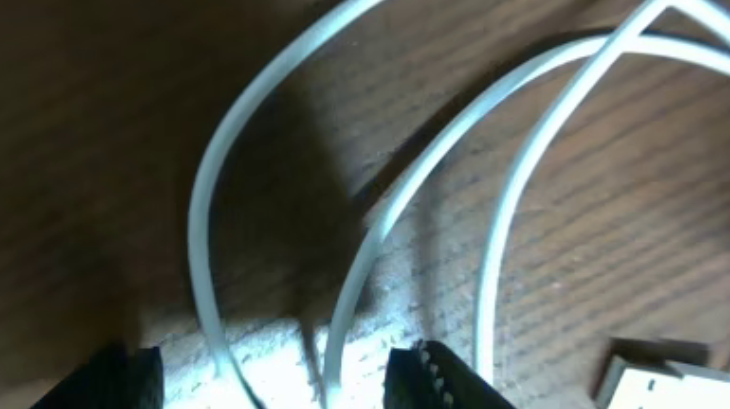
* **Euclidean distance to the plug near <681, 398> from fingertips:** 8.4 cm
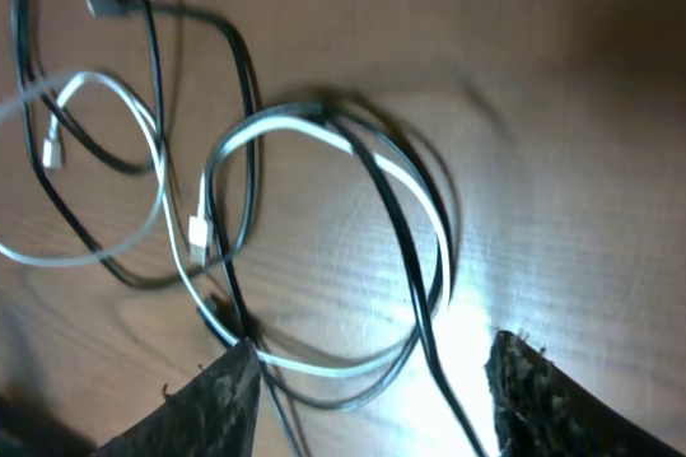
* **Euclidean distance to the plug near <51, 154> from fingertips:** 31.3 cm
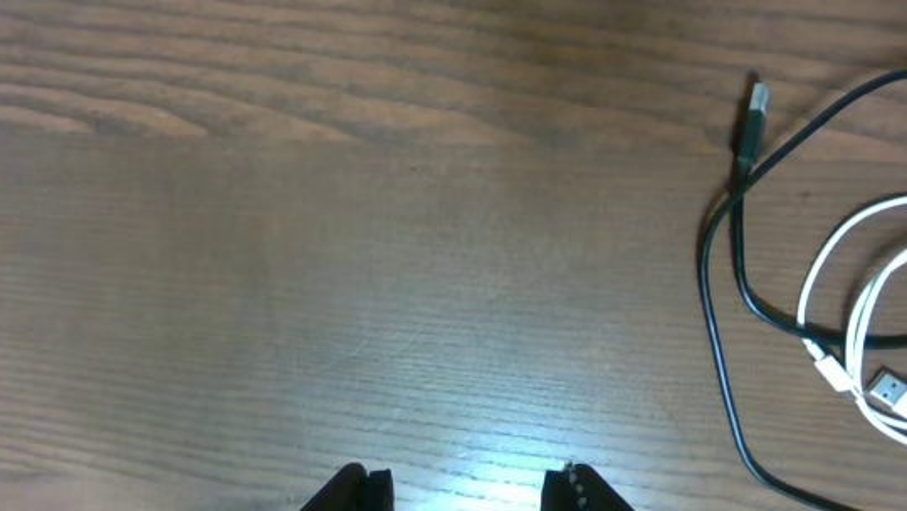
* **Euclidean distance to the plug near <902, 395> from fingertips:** 26.3 cm
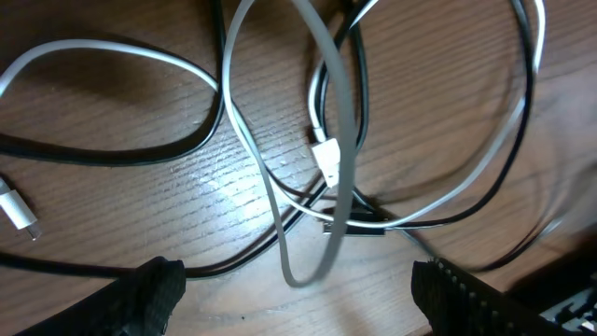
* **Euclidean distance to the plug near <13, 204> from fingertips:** 13.6 cm
